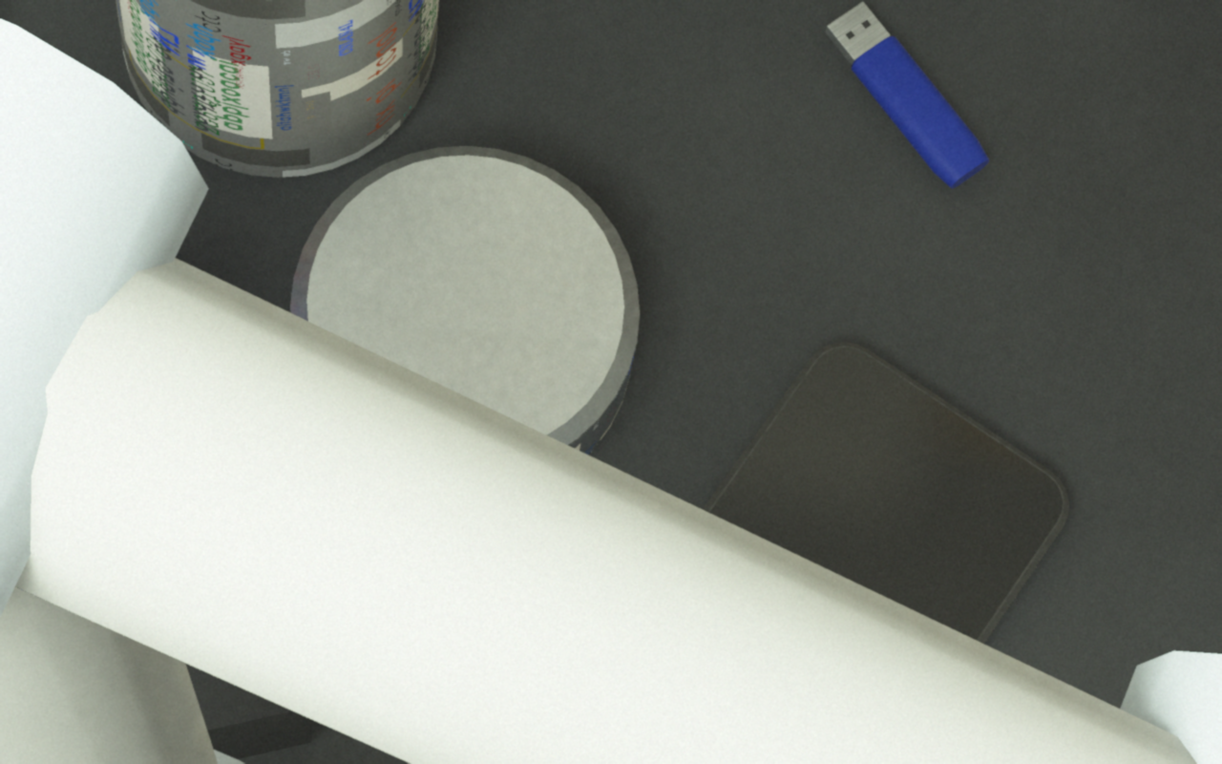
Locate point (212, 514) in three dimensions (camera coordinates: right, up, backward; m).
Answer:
(-0.044, -0.014, -0.439)

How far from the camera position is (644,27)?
1034mm

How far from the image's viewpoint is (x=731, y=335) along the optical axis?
3.314ft

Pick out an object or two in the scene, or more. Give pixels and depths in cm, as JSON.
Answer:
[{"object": "can", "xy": [481, 286], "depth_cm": 97.3}]

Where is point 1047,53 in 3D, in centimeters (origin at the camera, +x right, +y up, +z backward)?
(11.3, 8.5, -103.9)

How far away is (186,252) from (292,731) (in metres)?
0.13

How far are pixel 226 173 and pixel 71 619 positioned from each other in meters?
0.51

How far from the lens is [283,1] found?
0.90 m

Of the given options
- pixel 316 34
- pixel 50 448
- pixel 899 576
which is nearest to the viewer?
pixel 50 448

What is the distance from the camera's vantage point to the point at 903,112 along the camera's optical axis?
1.02 metres

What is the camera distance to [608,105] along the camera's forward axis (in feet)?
3.37

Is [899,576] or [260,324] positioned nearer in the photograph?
[260,324]

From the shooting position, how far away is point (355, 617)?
1.459ft

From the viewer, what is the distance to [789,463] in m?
0.99

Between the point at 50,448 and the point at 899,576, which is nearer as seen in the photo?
the point at 50,448

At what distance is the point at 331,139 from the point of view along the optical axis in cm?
99.1

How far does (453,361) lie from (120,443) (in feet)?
1.75

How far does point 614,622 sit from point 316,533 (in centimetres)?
3.6
